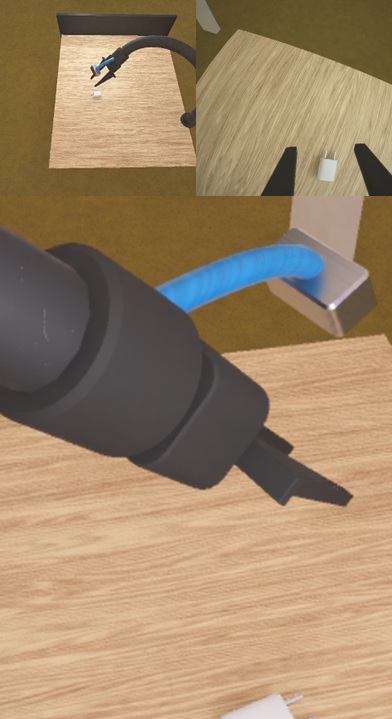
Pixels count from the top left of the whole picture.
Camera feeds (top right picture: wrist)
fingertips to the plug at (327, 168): Right by 1 inch; down by 6 inches; forward by 5 inches
